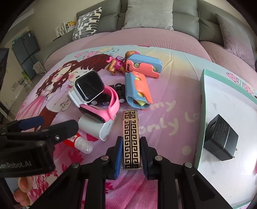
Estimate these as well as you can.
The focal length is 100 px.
how wide the gold key-pattern lighter near (130,138) is?
1.9 cm
